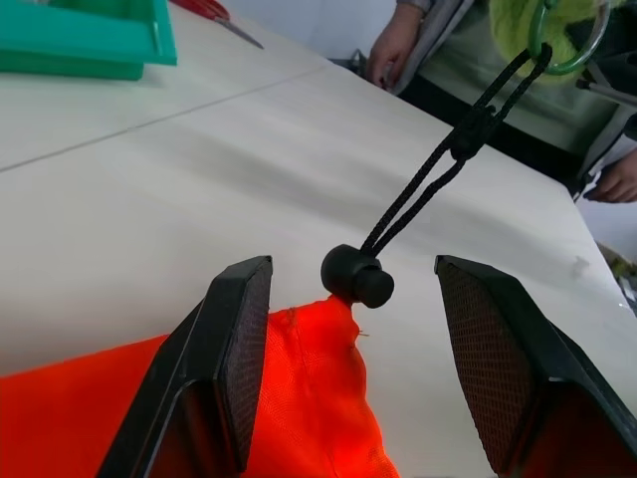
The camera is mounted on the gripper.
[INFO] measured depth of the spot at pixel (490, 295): 75 millimeters
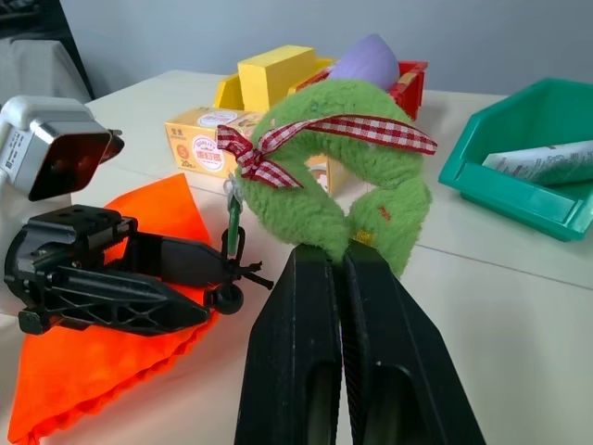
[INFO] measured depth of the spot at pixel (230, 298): 185 millimeters
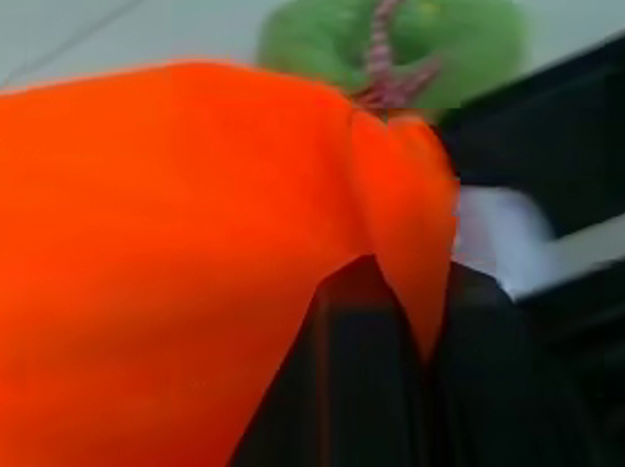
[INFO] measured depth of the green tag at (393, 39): 247 millimeters
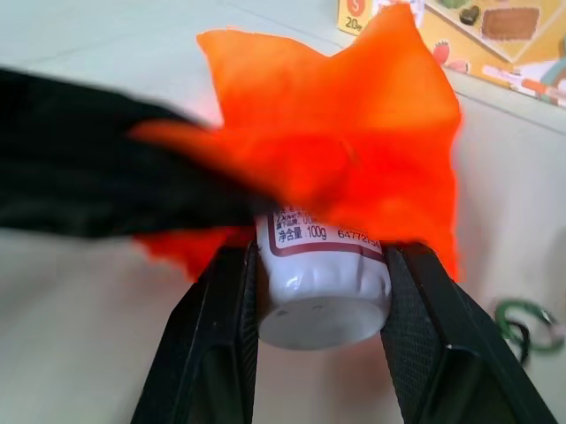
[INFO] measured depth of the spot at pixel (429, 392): 61 millimeters
